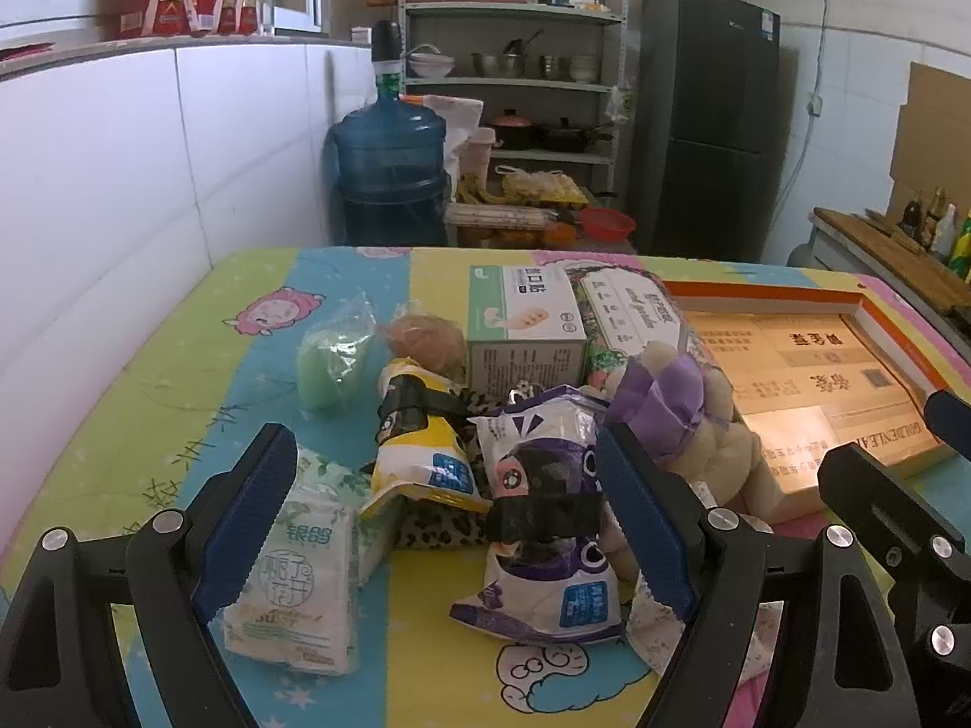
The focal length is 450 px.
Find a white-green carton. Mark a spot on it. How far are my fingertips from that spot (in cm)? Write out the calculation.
Where the fingertips would meet: pixel (449, 424), depth ≈ 13.1 cm
White-green carton: pixel (523, 327), depth ≈ 24.2 cm
Ahead = object depth - fingertip depth = 24.2 - 13.1 = 11.1 cm
Right of the fingertips ≈ 4.1 cm
Down from the fingertips ≈ -2.5 cm
Total distance = sqrt(ahead^2 + right^2 + down^2) = sqrt(11.1^2 + 4.1^2 + (-2.5)^2) = 12.1 cm
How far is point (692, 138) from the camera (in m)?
1.645
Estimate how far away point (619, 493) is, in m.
0.097
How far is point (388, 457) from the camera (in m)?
0.188
